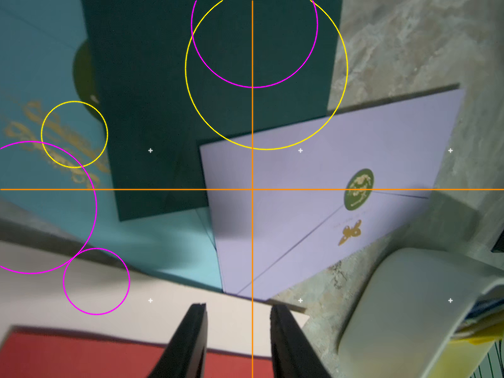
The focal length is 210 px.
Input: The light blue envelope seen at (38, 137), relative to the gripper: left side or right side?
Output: Left
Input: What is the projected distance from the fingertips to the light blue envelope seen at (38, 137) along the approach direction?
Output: Approx. 1.0 centimeters
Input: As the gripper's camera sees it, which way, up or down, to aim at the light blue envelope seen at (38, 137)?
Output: Up
